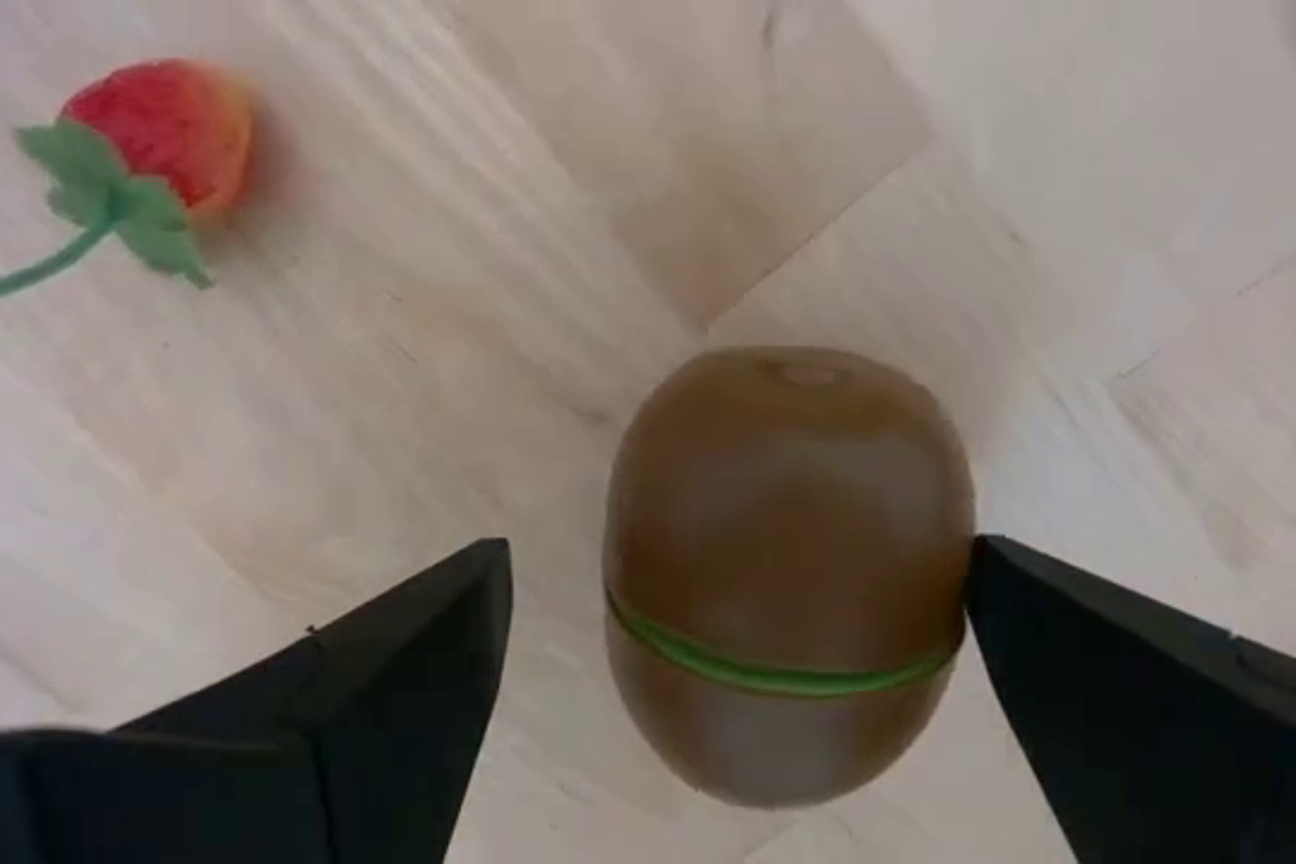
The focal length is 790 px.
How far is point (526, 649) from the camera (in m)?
0.16
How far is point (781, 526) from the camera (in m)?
0.10
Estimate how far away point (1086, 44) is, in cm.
12.4
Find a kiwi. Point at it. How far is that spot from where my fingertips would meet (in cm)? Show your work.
Where the fingertips would meet: pixel (743, 571), depth ≈ 10.9 cm
Kiwi: pixel (786, 596), depth ≈ 10.3 cm
Ahead = object depth - fingertip depth = 10.3 - 10.9 = -0.6 cm
Right of the fingertips ≈ 0.5 cm
Down from the fingertips ≈ 0.2 cm
Straight-line distance = √(ahead² + right² + down²) = √((-0.6)² + 0.5² + 0.2²) = 0.8 cm
